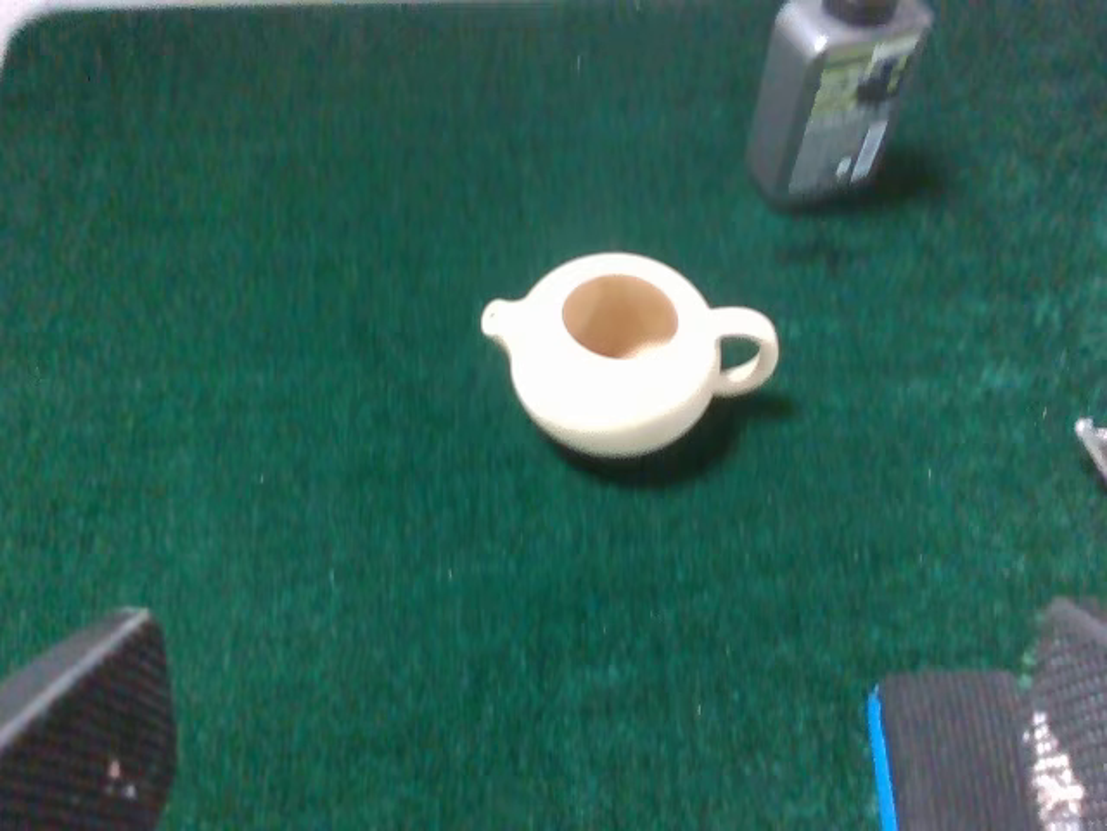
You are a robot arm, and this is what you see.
The true width of the teapot @ (614,357) is 3 in.
The z-distance from the camera to the teapot @ (614,357) is 17 in.
